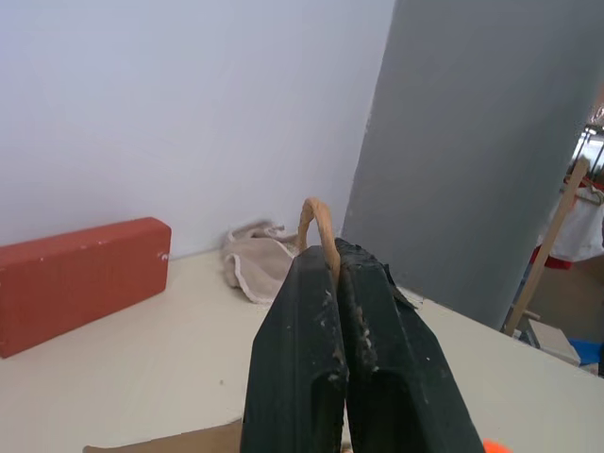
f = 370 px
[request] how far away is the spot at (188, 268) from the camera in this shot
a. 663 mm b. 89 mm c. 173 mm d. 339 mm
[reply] a
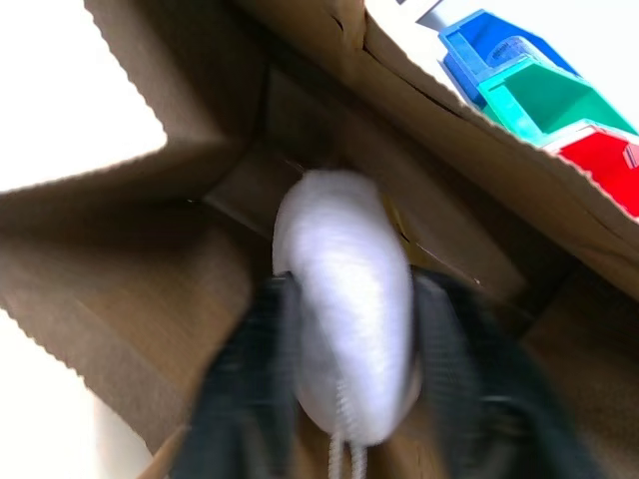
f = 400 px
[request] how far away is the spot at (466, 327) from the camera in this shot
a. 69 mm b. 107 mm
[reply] a
